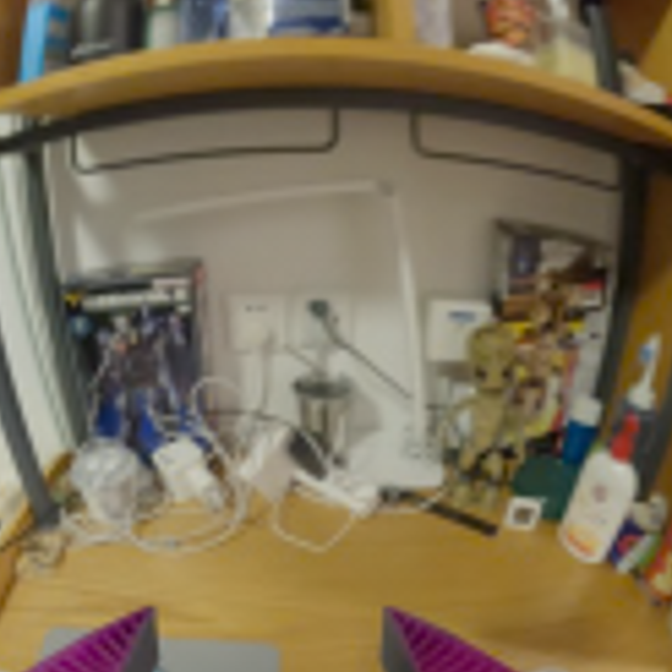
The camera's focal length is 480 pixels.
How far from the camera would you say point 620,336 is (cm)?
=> 69.0 cm
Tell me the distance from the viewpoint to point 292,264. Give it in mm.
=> 671 mm
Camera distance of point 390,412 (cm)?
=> 75.8 cm
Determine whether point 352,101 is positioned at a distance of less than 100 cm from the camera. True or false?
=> True
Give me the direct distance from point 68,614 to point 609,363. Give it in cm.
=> 85.8 cm
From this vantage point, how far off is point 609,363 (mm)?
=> 701 mm
